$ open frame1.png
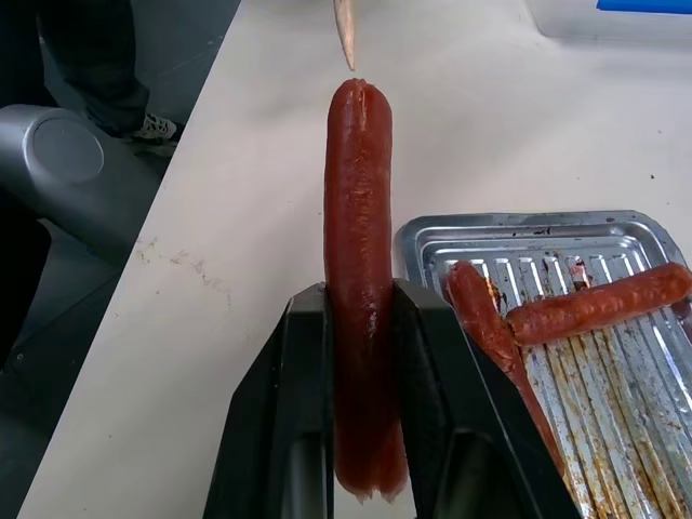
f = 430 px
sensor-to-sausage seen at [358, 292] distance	3 inches
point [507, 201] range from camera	9 inches
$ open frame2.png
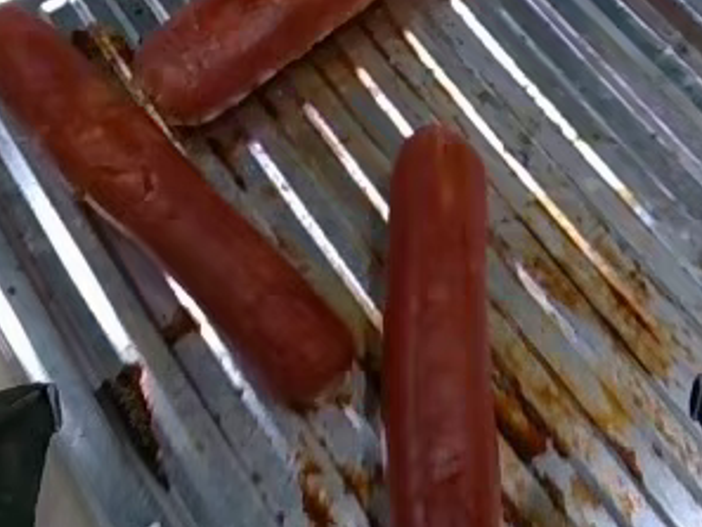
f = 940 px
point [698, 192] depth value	7 inches
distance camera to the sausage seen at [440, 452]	5 inches
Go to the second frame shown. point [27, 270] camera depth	6 inches
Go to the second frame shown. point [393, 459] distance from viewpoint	5 inches
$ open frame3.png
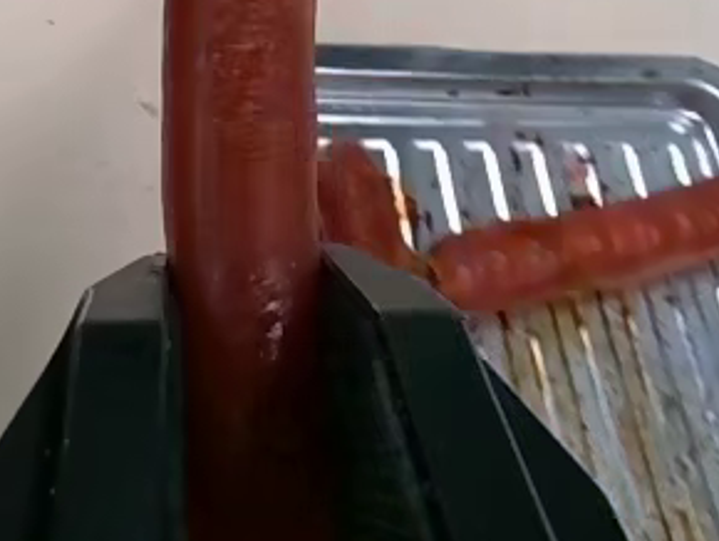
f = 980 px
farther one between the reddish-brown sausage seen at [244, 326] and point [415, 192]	point [415, 192]
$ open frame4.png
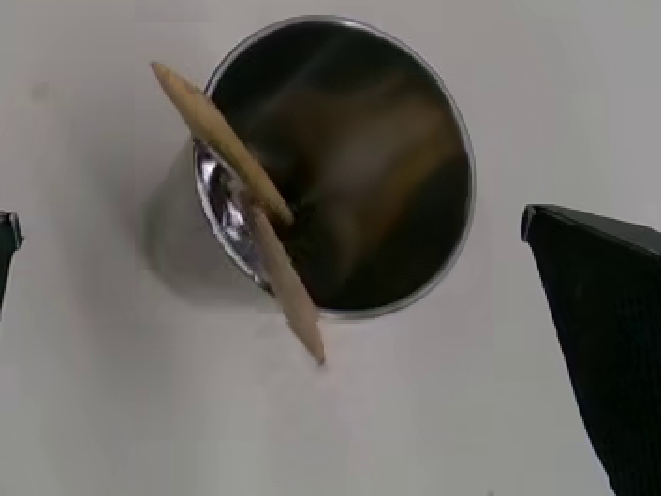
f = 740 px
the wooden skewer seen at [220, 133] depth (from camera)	5 inches
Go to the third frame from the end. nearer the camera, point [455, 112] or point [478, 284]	point [478, 284]
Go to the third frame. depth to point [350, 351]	3 inches
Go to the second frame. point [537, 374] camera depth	6 inches
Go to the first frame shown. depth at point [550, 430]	7 inches
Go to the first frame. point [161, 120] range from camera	44 inches
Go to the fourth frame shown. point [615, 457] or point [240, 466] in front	point [615, 457]
